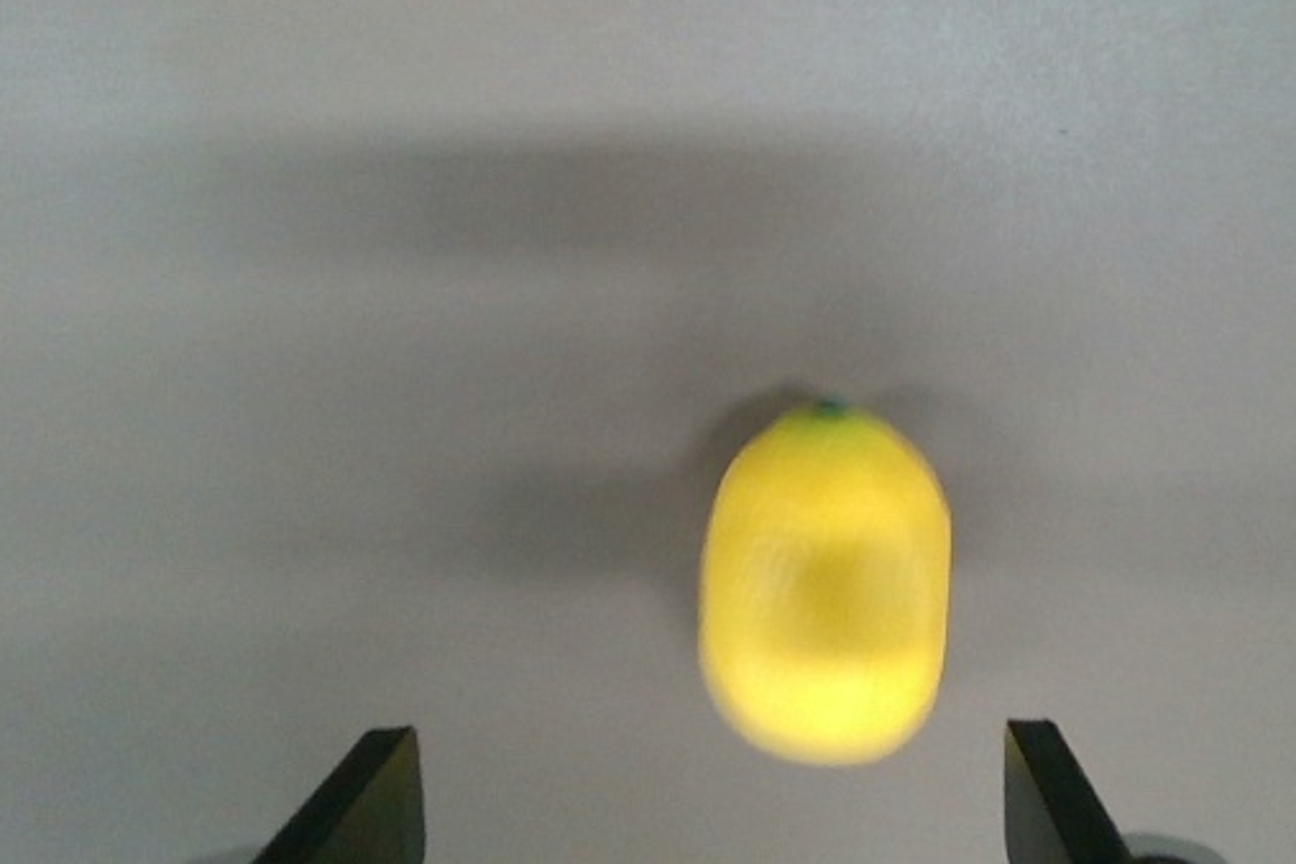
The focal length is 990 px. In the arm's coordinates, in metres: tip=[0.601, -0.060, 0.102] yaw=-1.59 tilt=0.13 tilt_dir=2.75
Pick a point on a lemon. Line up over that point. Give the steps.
Lemon: at (832, 540)
Spot straight below the gripper: (739, 587)
Gap right in the image ~ 0.020 m
Gap up in the image ~ 0.011 m
Image right, in the arm's axes = (cos(yaw), sin(yaw)) = (cos(-1.59), sin(-1.59)) = (-0.019, -1.000)
Image up, in the arm's axes = (-sin(yaw), cos(yaw)) = (1.000, -0.019)
Move = gap right * image right + gap up * image up = 0.020 * (-0.019, -1.000) + 0.011 * (1.000, -0.019) = (0.011, -0.020) m
Target = tip + move = (0.601, -0.060) + (0.011, -0.020) = (0.612, -0.080) m
Length of the move = sqrt(0.011**2 + (-0.020)**2) = 0.023 m
Already lined up (within 0.02 m)? 0.023 >= 0.02, so no
